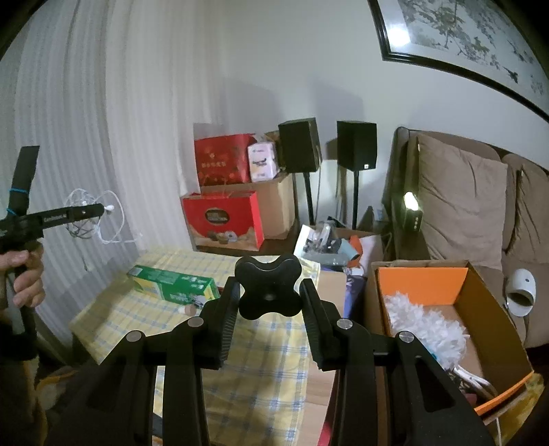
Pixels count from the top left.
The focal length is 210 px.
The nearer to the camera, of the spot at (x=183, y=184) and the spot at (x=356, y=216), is the spot at (x=183, y=184).
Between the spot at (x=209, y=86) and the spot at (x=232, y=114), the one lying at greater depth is the spot at (x=232, y=114).
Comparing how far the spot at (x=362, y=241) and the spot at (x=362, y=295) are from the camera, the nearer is the spot at (x=362, y=295).
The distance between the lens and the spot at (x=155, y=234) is 692 mm.
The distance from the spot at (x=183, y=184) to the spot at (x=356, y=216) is 870 mm.
